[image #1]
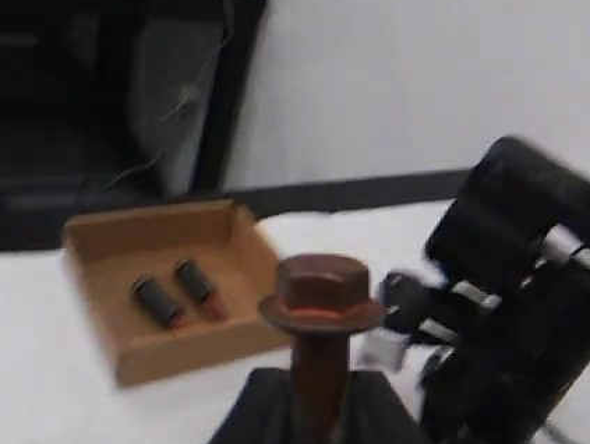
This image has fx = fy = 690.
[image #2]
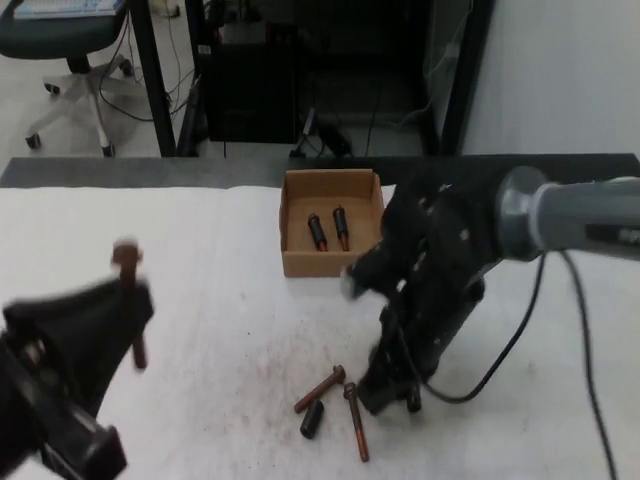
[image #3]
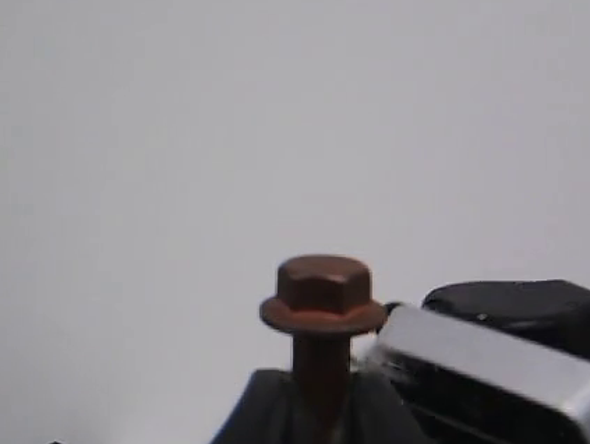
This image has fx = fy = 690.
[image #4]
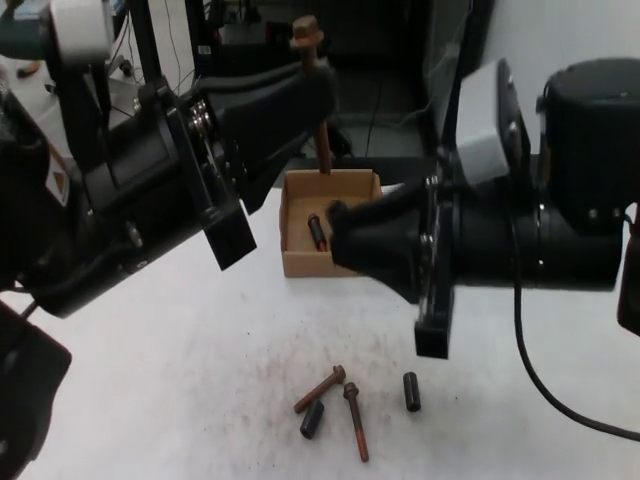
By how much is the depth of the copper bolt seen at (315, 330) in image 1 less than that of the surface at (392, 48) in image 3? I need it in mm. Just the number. 516
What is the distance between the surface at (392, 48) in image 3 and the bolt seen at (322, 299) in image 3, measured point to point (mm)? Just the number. 547
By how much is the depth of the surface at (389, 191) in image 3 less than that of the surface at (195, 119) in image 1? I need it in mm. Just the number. 1081
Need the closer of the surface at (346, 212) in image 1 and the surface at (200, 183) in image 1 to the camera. surface at (346, 212) in image 1
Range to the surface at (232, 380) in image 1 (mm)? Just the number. 512
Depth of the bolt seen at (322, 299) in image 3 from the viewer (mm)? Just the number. 106
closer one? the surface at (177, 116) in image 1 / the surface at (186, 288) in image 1 surface at (186, 288) in image 1
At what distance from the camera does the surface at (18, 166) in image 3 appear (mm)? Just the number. 801
